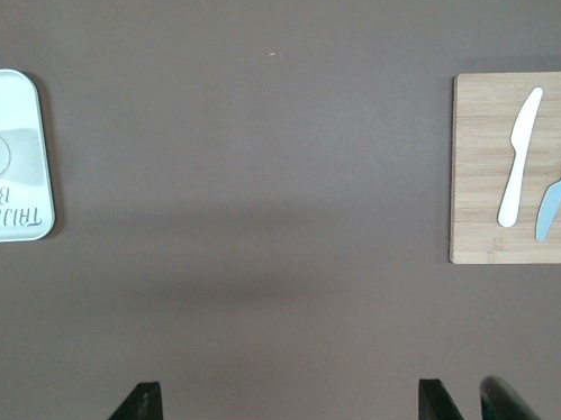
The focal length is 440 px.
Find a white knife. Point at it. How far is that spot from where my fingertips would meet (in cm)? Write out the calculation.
Where the fingertips would meet: pixel (289, 386), depth ~ 16.4 cm
White knife: pixel (522, 131), depth ~ 53.4 cm
Ahead = object depth - fingertip depth = 53.4 - 16.4 = 37.0 cm
Right of the fingertips ~ 26.2 cm
Down from the fingertips ~ -17.9 cm
Distance = sqrt(ahead**2 + right**2 + down**2) = sqrt(37.0**2 + 26.2**2 + (-17.9)**2) = 48.7 cm
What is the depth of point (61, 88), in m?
0.56
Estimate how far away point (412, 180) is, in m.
0.56
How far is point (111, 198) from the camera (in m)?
0.57
